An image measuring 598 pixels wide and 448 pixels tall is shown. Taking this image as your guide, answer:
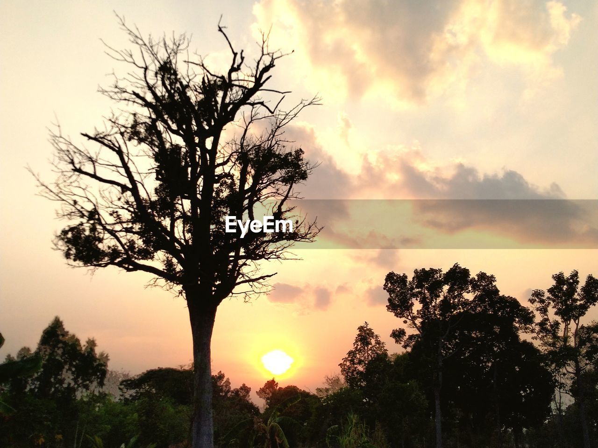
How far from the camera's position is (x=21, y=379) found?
32.8 m

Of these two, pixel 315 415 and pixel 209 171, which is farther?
pixel 315 415

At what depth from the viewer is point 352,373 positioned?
46844 millimetres

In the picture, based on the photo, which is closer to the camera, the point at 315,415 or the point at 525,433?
the point at 315,415

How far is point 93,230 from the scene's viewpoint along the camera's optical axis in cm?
1758

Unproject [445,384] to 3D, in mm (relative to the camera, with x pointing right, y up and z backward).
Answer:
(16162, -17761, -50062)

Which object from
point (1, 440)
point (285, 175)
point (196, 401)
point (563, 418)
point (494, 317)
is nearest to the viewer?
point (196, 401)

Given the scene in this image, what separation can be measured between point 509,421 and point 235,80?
48.1 meters

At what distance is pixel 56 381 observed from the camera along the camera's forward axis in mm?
35531

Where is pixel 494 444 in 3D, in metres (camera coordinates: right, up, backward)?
(21.03, -23.75, -48.91)

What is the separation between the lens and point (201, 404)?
15.7 meters

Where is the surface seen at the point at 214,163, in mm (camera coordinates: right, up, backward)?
(-3276, 2350, -17625)

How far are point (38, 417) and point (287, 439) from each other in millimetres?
18599

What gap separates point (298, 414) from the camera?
2078 inches

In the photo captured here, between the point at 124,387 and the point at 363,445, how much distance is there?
43255 millimetres

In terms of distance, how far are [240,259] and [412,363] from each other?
1476 inches

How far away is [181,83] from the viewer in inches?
704

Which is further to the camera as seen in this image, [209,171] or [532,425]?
[532,425]

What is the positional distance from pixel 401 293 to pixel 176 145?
3631 cm

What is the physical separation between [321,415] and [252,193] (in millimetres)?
36817

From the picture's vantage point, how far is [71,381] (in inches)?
1439

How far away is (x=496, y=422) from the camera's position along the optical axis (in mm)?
48000

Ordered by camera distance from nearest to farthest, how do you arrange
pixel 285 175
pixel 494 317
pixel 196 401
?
pixel 196 401 < pixel 285 175 < pixel 494 317
